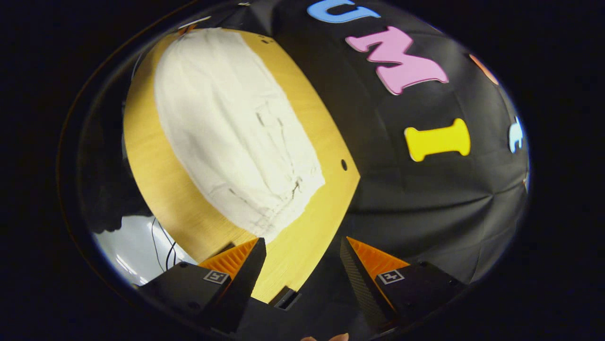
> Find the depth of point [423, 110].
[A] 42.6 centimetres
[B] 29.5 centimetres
A
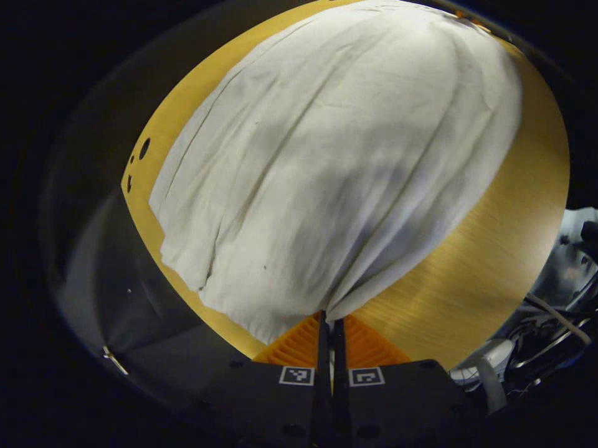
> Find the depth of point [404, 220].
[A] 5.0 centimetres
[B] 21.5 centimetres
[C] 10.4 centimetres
C
